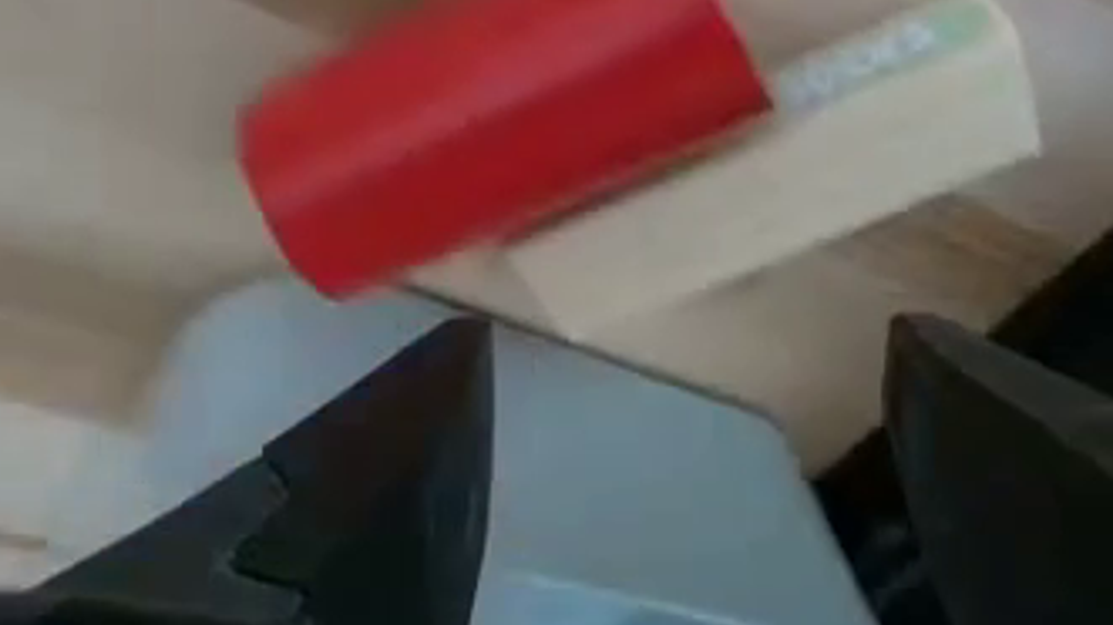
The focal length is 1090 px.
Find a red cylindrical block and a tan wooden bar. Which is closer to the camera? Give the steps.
Red cylindrical block: pixel (485, 99), depth: about 12.7 cm
Tan wooden bar: pixel (805, 169), depth: about 15.8 cm
Depths: 12.7 < 15.8
Closer: red cylindrical block
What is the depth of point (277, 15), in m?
0.143
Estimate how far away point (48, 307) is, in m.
0.173
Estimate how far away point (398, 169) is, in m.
0.129
